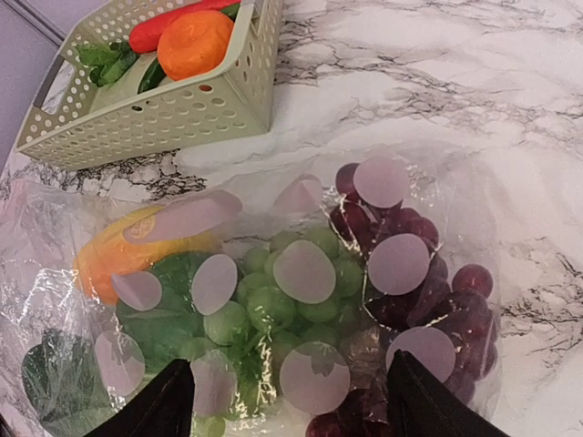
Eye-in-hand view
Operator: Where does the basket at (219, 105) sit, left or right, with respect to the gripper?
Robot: Going by the photo, left.
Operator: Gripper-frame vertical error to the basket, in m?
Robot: Target offset 0.066 meters up.
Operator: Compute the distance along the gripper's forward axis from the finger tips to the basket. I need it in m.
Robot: The basket: 0.147 meters.
